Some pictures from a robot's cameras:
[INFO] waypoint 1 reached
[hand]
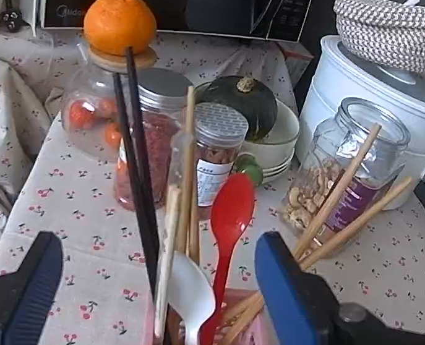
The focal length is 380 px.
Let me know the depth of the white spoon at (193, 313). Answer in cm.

Roughly 21.7 centimeters.

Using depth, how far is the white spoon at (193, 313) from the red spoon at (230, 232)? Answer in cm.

Roughly 5.4 centimeters.

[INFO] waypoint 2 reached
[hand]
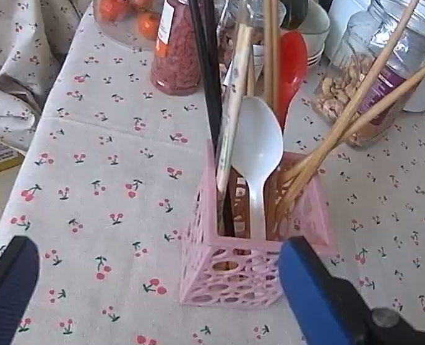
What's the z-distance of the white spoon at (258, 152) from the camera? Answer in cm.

Roughly 22.2 centimeters.

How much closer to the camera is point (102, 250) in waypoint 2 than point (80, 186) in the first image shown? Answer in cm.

13.4 centimeters.

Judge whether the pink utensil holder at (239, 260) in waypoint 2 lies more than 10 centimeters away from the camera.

Yes.

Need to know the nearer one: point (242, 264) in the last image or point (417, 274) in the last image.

Point (242, 264) in the last image.

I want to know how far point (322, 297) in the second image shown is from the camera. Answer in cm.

Roughly 9.0 centimeters.

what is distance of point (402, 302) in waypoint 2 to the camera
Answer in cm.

Roughly 31.3 centimeters.

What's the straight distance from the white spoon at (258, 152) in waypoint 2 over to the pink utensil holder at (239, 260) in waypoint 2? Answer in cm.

Roughly 6.3 centimeters.

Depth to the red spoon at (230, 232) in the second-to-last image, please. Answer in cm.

Roughly 23.1 centimeters.

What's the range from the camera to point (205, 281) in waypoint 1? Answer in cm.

Roughly 21.3 centimeters.

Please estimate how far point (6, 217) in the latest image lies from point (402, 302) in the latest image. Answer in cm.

Roughly 35.6 centimeters.

